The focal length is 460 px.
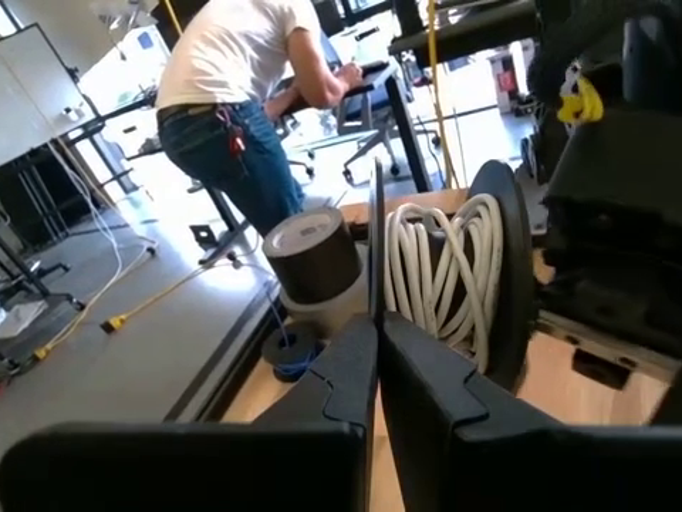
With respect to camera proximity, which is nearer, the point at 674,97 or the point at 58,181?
the point at 674,97

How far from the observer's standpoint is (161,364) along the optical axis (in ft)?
7.13

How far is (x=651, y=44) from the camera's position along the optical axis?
172 millimetres

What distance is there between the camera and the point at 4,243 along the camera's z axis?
3.11m

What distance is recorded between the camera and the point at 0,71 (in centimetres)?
341.5

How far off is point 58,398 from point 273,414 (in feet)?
8.87

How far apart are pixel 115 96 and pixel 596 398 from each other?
174.04 inches

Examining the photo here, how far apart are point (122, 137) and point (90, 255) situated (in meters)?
1.79

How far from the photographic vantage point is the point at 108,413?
1.99 metres

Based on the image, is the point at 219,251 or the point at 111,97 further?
the point at 111,97

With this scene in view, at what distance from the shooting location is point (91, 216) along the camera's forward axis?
15.453 feet

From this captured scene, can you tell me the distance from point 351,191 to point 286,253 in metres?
2.58

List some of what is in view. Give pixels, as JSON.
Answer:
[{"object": "white cord", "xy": [442, 269]}]

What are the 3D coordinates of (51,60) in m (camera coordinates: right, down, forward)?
(-2.346, -1.583, 3.618)

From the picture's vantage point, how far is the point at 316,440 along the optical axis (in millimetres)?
34

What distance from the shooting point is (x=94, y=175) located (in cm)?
457.9

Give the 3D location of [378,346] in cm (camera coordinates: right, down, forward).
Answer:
(0.7, 1.8, 8.9)

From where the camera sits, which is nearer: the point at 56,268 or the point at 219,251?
the point at 219,251
